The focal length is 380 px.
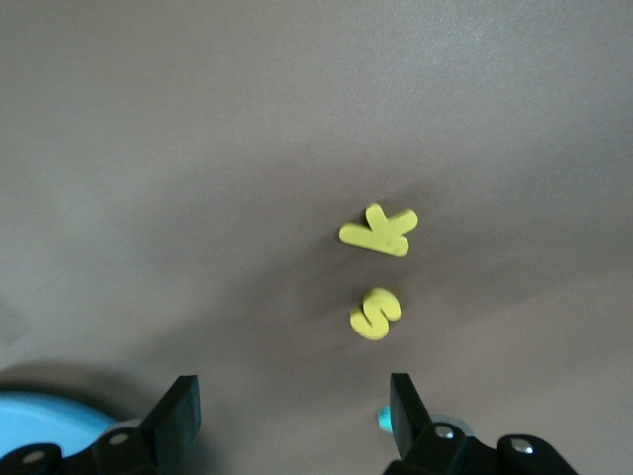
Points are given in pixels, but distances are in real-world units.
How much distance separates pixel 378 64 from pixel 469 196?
0.073 m

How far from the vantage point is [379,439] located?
0.730ft

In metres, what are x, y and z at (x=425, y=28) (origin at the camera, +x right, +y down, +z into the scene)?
(0.045, -0.090, 0.161)

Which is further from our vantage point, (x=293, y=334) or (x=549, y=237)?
(x=293, y=334)

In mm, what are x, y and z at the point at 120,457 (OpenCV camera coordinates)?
(-52, 57, 99)

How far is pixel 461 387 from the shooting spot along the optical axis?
0.682 feet

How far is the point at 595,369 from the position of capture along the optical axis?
0.650ft

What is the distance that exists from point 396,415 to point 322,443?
0.352 feet

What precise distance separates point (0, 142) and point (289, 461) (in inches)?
9.28

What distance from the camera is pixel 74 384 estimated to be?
229 mm

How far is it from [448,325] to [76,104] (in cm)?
21.4

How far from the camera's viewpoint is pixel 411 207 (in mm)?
183

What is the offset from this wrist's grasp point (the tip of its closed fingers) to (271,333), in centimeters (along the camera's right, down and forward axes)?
(-1.6, -1.2, 4.4)

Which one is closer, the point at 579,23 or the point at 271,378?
the point at 579,23

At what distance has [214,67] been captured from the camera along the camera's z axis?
172 millimetres

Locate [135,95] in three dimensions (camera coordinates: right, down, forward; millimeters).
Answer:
(-87, -69, 179)

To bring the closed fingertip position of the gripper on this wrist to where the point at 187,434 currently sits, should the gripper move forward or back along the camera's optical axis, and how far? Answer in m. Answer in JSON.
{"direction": "back", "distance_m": 0.023}

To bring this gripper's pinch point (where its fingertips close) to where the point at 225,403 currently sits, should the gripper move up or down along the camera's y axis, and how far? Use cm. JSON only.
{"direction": "down", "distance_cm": 3.3}

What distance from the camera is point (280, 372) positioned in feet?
0.705

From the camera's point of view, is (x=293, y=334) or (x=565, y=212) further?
(x=293, y=334)

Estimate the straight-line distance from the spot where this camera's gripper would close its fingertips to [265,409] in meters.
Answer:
0.072

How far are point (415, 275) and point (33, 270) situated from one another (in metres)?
0.207

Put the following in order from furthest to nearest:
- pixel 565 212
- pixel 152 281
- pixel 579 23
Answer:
pixel 152 281
pixel 565 212
pixel 579 23

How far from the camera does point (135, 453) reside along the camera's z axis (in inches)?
3.95

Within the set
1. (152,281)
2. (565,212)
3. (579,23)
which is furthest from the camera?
(152,281)

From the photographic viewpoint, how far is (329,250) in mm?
192

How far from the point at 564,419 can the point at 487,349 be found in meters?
0.062
